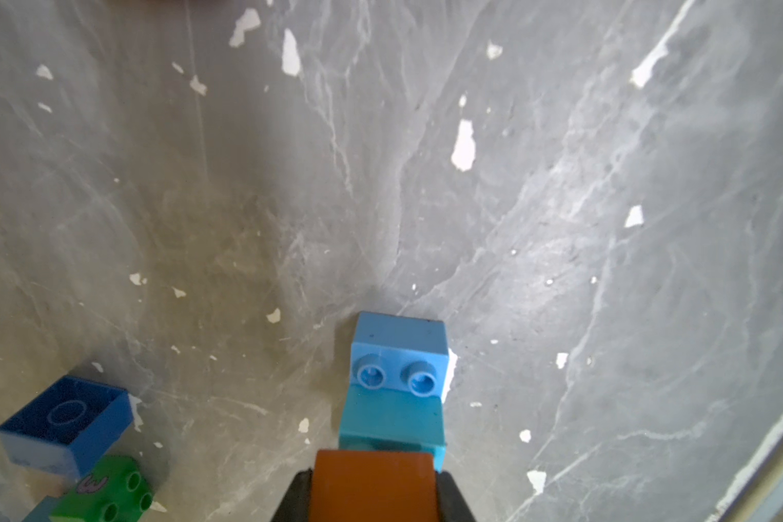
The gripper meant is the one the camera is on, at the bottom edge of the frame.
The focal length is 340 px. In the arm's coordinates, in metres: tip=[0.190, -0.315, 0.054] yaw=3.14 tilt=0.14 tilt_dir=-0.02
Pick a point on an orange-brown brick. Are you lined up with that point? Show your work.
Orange-brown brick: at (372, 500)
Where the gripper would land: (364, 492)
Error right in the picture ~ 0.004 m
Error up in the picture ~ 0.013 m (measured in the arm's xy plane; from this camera angle, the point appears below the landing spot)
Picture right, in the arm's axes = (cos(yaw), sin(yaw)) = (cos(3.14), sin(3.14)) = (-1.000, 0.002)
Picture up, in the arm's axes = (-sin(yaw), cos(yaw)) = (-0.002, -1.000)
Move = error right * picture right + error up * picture up = 0.004 * (-1.000, 0.002) + 0.013 * (-0.002, -1.000) = (-0.004, -0.013) m
Target = tip + move = (0.190, -0.315) + (-0.004, -0.013) = (0.186, -0.328) m
Length of the move = sqrt((-0.004)**2 + (-0.013)**2) = 0.014 m
Lined up (within 0.02 m)? 0.014 < 0.02, so yes
